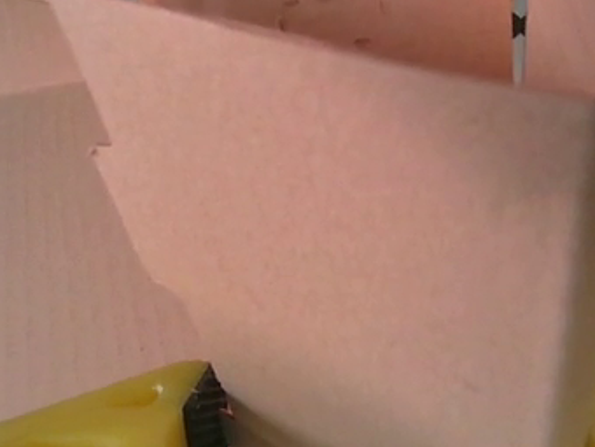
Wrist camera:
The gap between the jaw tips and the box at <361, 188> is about 5 cm.
